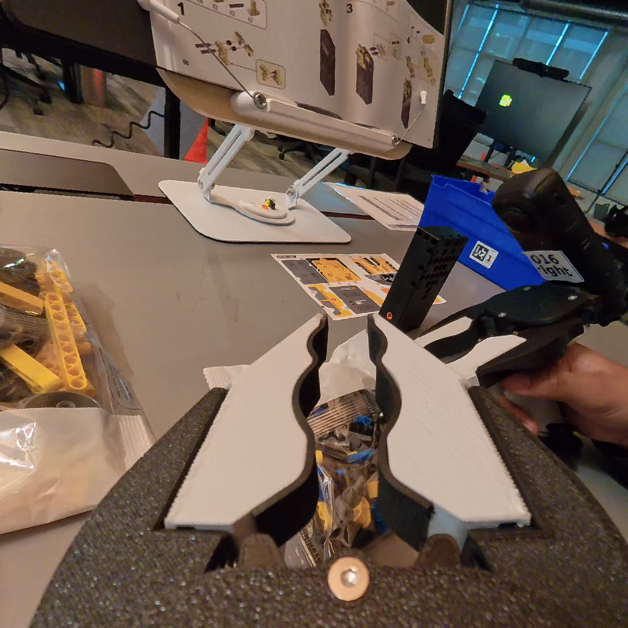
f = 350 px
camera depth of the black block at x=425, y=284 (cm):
32.0
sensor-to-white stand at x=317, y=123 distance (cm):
37.3
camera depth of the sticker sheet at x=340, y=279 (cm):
41.9
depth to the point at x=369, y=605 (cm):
4.4
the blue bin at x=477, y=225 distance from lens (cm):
57.0
